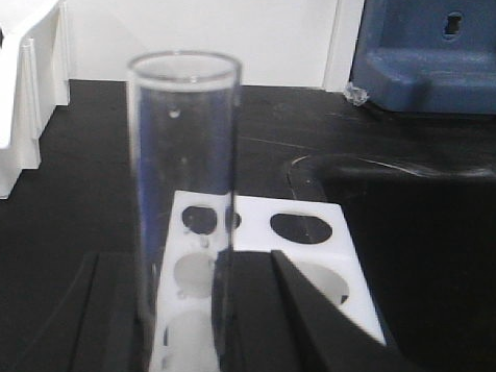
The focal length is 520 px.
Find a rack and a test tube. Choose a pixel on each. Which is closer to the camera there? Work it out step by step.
Rack: at (251, 206), depth ≈ 25.5 cm
Test tube: at (183, 150), depth ≈ 8.7 cm
Comparison: 8.7 < 25.5
Closer: test tube
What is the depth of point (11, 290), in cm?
29.9
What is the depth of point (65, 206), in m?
0.38
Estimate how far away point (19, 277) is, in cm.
30.9
